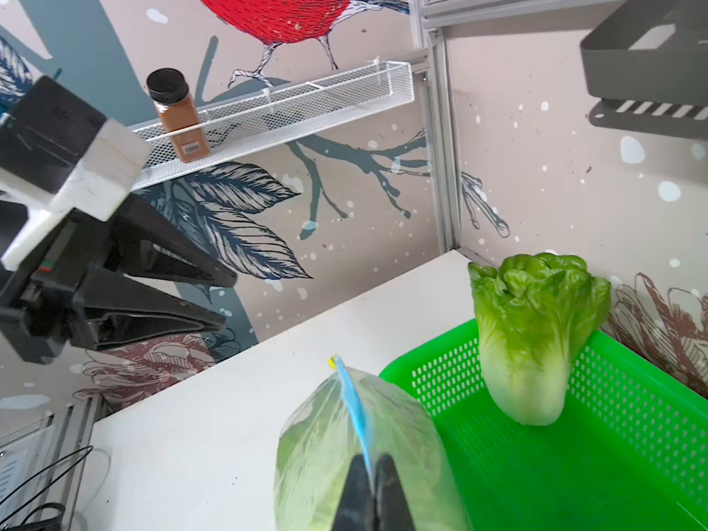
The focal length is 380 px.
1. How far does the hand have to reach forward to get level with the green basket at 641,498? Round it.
0.17m
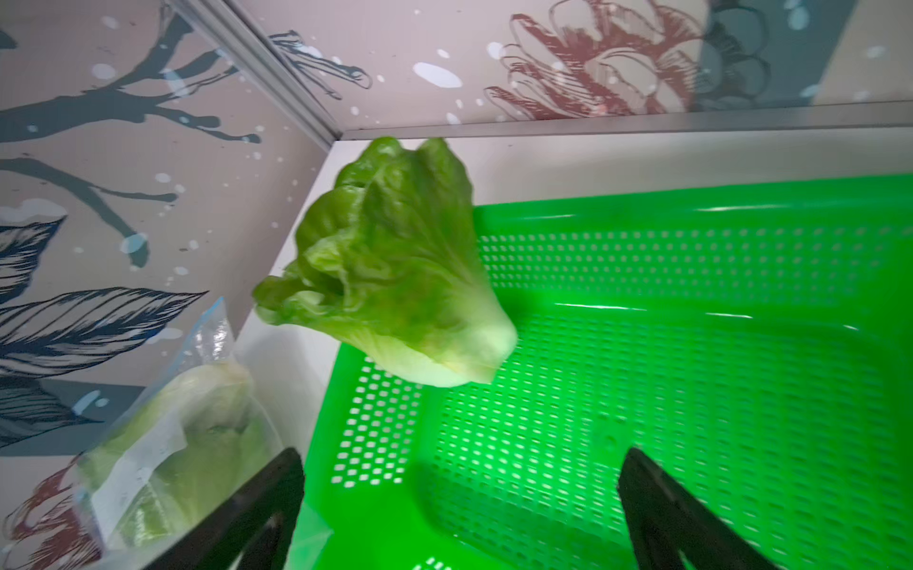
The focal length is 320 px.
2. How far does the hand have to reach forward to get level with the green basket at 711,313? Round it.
0.14m
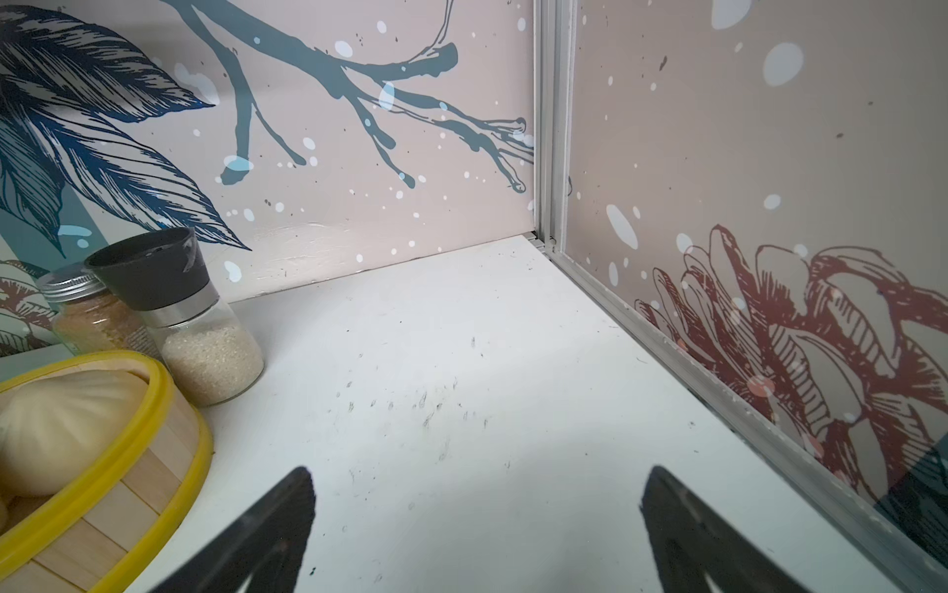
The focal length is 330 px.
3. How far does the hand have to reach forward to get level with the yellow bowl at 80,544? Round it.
0.03m
